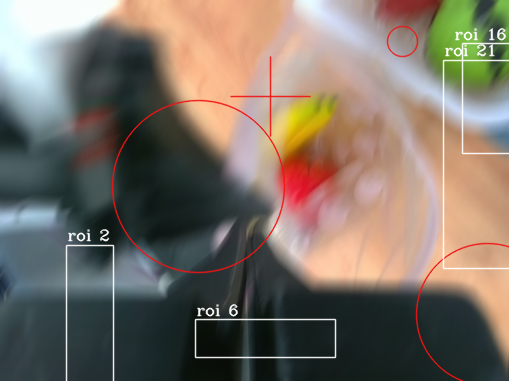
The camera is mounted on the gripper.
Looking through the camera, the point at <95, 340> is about 3 cm away.
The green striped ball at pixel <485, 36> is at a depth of 27 cm.
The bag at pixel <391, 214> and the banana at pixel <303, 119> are 15 cm apart.
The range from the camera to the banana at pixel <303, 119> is 35 cm.
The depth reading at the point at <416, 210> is 38 cm.
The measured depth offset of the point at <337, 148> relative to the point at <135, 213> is 24 cm.
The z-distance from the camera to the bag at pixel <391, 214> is 39 cm.
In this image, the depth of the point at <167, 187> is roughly 17 cm.
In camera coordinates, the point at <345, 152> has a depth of 40 cm.
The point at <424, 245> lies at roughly 37 cm from the camera.
